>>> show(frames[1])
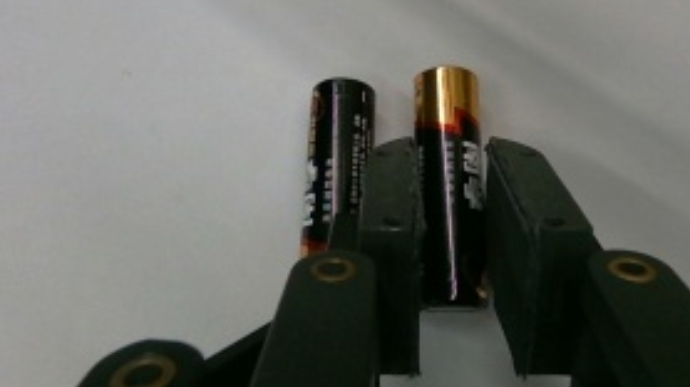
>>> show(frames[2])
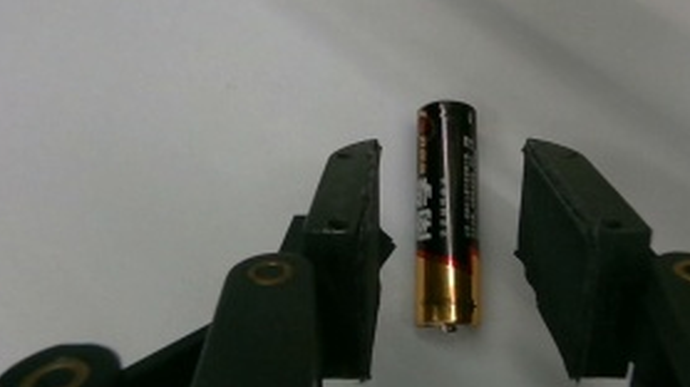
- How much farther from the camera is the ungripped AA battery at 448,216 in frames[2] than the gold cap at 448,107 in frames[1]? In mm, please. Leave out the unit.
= 21
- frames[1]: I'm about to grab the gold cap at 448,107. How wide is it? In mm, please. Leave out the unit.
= 11
